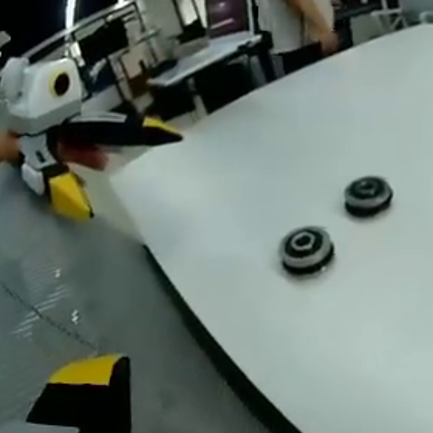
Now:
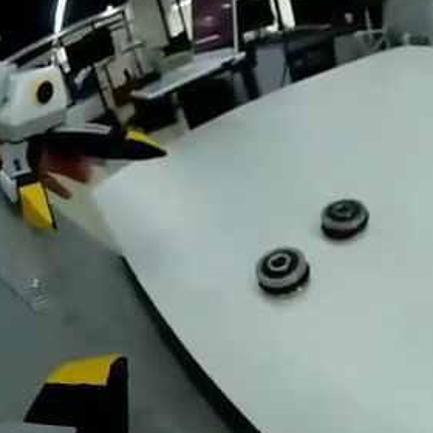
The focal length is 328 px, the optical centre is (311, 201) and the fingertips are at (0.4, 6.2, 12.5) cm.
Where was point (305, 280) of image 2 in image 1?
[329, 259]
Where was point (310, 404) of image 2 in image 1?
[334, 387]
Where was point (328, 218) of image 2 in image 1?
[351, 196]
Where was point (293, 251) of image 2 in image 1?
[316, 230]
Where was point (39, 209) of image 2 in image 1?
[74, 198]
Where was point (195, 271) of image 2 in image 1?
[217, 254]
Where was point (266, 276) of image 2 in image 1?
[290, 255]
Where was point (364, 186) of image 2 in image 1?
[385, 163]
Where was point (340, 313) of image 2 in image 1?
[365, 292]
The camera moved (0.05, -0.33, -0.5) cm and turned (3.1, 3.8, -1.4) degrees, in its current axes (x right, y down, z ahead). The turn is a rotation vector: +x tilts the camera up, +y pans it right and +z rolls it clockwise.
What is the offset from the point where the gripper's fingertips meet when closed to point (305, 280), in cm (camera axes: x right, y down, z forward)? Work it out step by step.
Match in image 1: (329, 259)
Lens distortion: small
With the camera's turn undone = (329, 259) rotated by (-3.1, -3.8, 1.4) degrees = (306, 278)
Disparity in y = 278 − 280 = -2 px, too small to triangulate
Depth by eye ≈ 25.1 cm
Right of the camera ≈ -0.5 cm
Down from the camera ≈ 6.2 cm
Offset = (right, down, depth) − fingertips = (-0.5, 6.2, 25.1) − (0.4, 6.2, 12.5) = (-0.9, 0.0, 12.6) cm
Would the fingertips close on that exact spot? no
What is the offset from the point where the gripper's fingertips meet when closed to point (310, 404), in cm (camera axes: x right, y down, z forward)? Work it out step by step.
Match in image 1: (334, 387)
Lens distortion: too large to triangulate
Depth by eye ≈ 17.5 cm
Right of the camera ≈ -0.1 cm
Down from the camera ≈ 12.6 cm
Offset = (right, down, depth) − fingertips = (-0.1, 12.6, 17.5) − (0.4, 6.2, 12.5) = (-0.5, 6.4, 5.0) cm
Would the fingertips close on that exact spot? no
